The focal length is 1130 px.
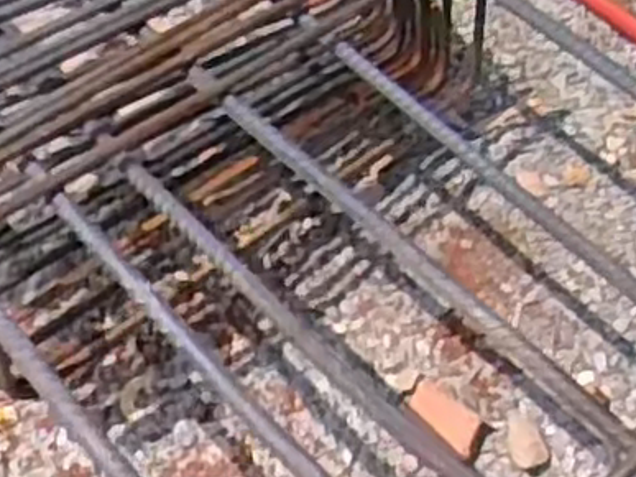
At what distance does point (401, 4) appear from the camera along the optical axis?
73.2 cm

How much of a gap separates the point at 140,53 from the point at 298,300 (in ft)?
0.678

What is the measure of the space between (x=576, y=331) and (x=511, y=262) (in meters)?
0.067

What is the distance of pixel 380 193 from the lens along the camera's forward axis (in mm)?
769

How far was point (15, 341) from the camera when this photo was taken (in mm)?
500

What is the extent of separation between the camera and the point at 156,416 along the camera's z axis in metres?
0.689

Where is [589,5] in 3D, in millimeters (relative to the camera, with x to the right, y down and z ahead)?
(205, -176, 841)

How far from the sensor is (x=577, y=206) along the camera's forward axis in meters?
0.733

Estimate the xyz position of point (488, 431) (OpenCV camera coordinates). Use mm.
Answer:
(98, 111, 646)

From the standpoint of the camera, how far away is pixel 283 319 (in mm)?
492

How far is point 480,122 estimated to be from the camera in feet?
2.593

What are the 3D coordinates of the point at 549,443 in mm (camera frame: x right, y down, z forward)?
(131, 116, 635)

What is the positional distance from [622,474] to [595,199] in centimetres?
33.8

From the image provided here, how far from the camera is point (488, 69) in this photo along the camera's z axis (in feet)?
2.696

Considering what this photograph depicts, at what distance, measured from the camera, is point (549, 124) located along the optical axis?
0.783 m

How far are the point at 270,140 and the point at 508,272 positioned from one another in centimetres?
22.8
